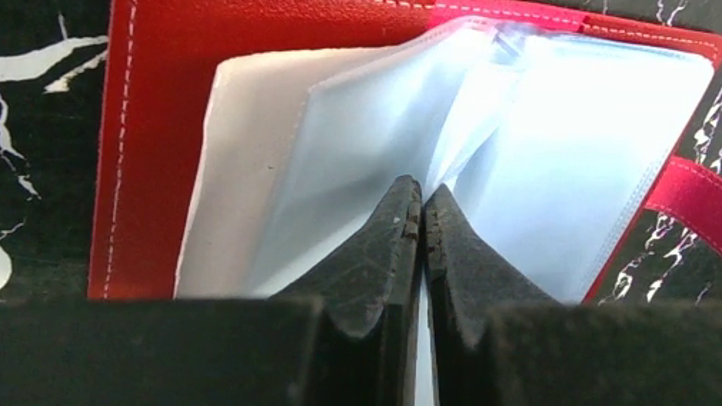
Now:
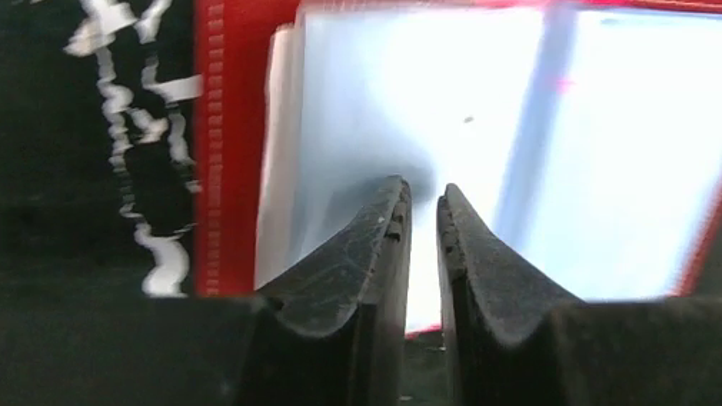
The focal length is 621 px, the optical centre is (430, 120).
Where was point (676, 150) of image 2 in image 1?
[576, 166]
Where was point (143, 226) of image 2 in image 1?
out of view
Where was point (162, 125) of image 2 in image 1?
out of view
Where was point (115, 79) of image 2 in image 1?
out of view
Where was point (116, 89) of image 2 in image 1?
out of view
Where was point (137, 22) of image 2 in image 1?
out of view
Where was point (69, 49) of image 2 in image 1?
out of view
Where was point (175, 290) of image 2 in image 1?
out of view
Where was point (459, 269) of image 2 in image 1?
on the gripper
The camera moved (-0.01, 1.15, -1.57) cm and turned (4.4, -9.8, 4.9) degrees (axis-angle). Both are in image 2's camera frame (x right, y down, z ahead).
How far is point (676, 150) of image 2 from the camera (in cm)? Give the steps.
In image 1: (576, 166)
Lens distortion: small
Without the rotation = (576, 166) rotated by (-4.4, 9.8, -4.9) degrees = (702, 200)
Parallax in y = 200 - 150 = 50 px
Pixels from centre = 200 - 120 = 80 px
Depth = (focal length × move down - pixels from centre × move ahead) / parallax = (621 × 1.15 - 80 × (-1.57)) / 50 = (714.15 - (-125.6)) / 50 = 839.75 / 50 = 16.8 cm
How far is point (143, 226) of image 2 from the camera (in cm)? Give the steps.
In image 1: out of view, so can't triangulate
Depth ≈ 14.1 cm
